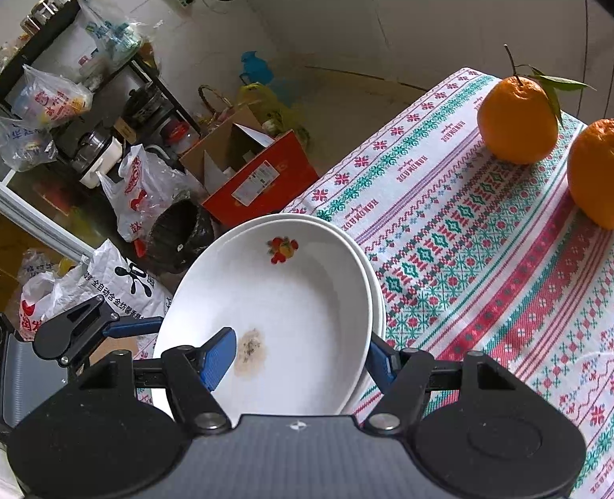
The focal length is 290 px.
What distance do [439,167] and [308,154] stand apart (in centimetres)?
96.4

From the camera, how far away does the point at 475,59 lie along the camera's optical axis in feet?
2.230

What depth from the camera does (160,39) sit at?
3.522 feet

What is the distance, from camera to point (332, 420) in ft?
0.184

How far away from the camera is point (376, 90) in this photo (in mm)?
1202

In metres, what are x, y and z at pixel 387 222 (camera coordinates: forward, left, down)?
(0.243, -0.067, -0.023)

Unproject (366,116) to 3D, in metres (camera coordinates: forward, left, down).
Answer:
(1.169, -0.259, -0.573)

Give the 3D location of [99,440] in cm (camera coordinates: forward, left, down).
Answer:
(3.9, 4.2, 3.8)

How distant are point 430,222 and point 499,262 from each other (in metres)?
0.067

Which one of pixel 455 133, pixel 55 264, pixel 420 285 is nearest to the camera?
pixel 420 285

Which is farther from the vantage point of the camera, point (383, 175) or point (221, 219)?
point (221, 219)

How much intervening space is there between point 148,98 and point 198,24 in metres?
0.507

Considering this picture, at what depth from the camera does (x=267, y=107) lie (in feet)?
3.525

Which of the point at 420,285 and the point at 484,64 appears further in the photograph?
the point at 484,64

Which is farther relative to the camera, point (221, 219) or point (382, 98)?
point (382, 98)

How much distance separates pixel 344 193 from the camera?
0.895 feet

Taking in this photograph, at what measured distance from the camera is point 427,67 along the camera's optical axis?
873 millimetres

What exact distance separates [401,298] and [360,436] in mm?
167

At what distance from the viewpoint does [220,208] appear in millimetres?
749

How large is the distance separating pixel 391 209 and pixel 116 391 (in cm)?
23.6

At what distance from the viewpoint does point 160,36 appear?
1.065 m

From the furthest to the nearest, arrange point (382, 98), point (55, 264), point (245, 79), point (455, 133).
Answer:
point (245, 79), point (382, 98), point (55, 264), point (455, 133)

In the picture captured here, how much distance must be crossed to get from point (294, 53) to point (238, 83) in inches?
14.22
